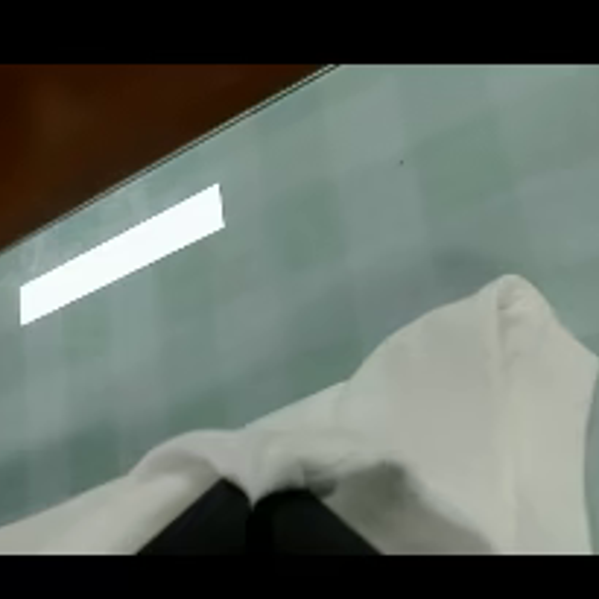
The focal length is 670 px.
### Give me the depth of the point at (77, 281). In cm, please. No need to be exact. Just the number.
43

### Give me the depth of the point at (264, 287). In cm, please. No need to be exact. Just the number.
35

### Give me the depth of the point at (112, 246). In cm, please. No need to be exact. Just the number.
42

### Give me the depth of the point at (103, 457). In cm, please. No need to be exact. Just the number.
37

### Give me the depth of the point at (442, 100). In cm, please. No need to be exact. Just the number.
32

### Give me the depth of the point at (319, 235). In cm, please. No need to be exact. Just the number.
34

